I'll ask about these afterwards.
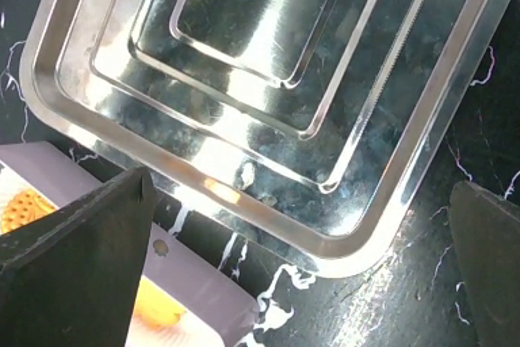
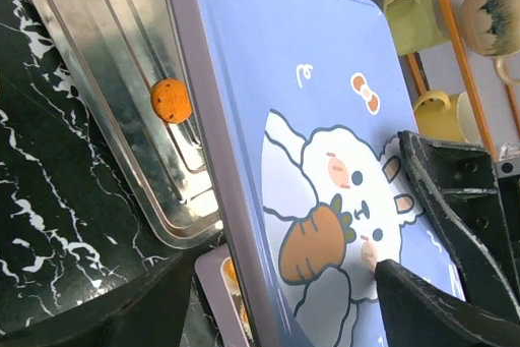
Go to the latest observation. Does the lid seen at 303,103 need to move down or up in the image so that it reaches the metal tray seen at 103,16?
Up
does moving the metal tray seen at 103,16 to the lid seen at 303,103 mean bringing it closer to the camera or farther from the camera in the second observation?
Closer
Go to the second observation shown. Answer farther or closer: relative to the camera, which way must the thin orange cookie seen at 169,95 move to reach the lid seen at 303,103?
Closer
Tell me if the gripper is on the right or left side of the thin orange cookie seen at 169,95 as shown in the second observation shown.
Right
